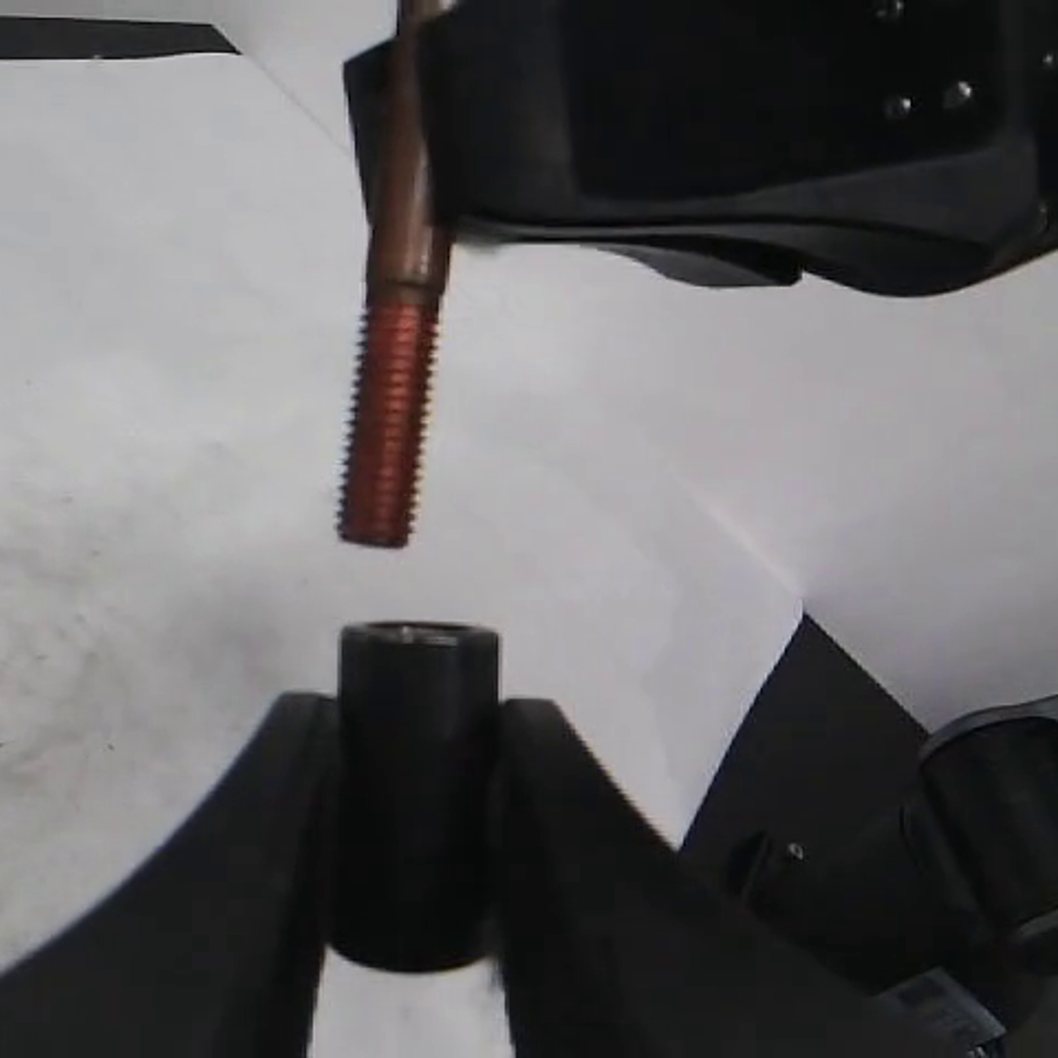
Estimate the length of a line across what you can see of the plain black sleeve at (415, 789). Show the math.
Actual size ≈ 3.4 cm
Opposite edges: (411, 973), (420, 622)
Size in the image = √((420 − 411)² + (973 − 622)²) = 351 px
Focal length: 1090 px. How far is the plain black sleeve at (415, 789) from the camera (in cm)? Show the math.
Distance = focal length × actual size / size in the image = 1090 × 3.4 / 351 = 10.6 cm
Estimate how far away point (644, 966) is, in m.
0.069
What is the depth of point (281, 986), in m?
0.078
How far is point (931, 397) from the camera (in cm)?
68.8
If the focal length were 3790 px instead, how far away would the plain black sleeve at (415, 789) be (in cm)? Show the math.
Distance = focal length × actual size / size in the image = 3790 × 3.4 / 351 = 36.7 cm
